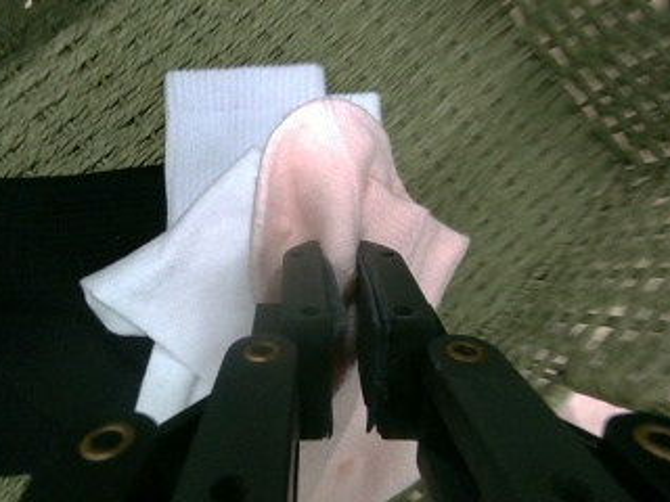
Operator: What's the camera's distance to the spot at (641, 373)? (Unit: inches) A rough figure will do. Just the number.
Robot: 6
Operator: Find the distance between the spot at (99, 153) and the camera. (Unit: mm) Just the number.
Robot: 190
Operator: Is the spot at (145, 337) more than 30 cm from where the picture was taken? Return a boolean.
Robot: False
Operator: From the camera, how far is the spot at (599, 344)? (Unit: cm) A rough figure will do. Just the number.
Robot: 17
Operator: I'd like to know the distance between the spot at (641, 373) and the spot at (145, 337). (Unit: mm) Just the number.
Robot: 172
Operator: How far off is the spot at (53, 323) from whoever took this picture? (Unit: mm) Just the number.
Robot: 164
